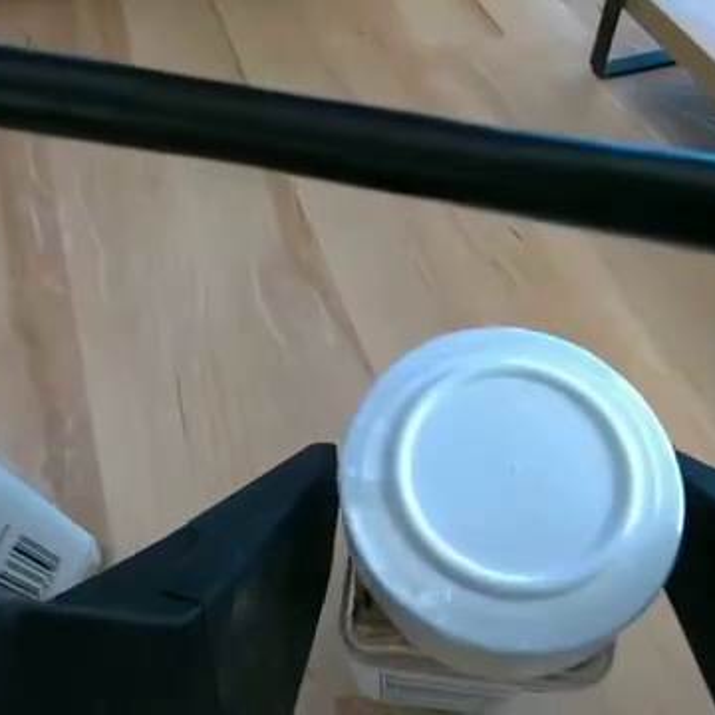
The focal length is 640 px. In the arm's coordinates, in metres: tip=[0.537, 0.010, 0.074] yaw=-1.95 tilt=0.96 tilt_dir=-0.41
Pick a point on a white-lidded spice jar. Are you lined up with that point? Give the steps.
White-lidded spice jar: pixel (511, 497)
Where the gripper would land if it went straight down: (492, 469)
Error right in the picture ≈ -0.002 m
Error up in the picture ≈ -0.015 m
Picture right, in the arm's axes = (cos(yaw), sin(yaw)) = (cos(-1.95), sin(-1.95)) = (-0.370, -0.929)
Picture up, in the arm's axes = (-sin(yaw), cos(yaw)) = (0.929, -0.370)
Move = error right × picture right + error up × picture up = -0.002 × (-0.370, -0.929) + (-0.015) × (0.929, -0.370) = (-0.013, 0.007) m
Target = tip + move = (0.537, 0.010) + (-0.013, 0.007) = (0.524, 0.017) m
Distance to move = √((-0.013)² + 0.007²) = 0.015 m
Lined up (within 0.02 m)? 0.015 < 0.02, so yes
